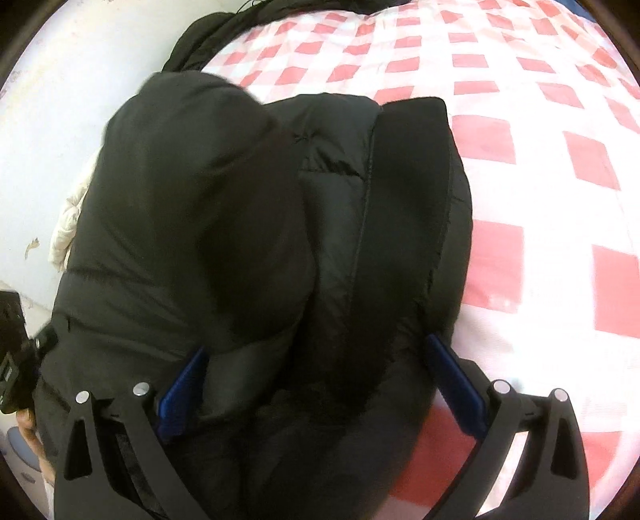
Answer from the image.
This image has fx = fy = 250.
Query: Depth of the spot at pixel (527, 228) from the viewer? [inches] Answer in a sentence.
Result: The camera is separated from the spot at pixel (527, 228) by 4.2 in.
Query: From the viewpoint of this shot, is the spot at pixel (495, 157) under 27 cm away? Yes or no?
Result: yes
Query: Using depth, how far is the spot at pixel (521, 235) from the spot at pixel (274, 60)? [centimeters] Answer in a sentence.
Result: Taking depth into account, the spot at pixel (521, 235) and the spot at pixel (274, 60) are 57.6 cm apart.
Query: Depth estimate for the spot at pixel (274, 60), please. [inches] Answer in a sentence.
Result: From the viewpoint of this photo, the spot at pixel (274, 60) is 15.6 in away.
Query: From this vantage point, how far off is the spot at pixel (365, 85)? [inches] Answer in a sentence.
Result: In camera coordinates, the spot at pixel (365, 85) has a depth of 10.3 in.
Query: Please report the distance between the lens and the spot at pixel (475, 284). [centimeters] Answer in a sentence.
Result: The estimated depth of the spot at pixel (475, 284) from the camera is 11.4 cm.
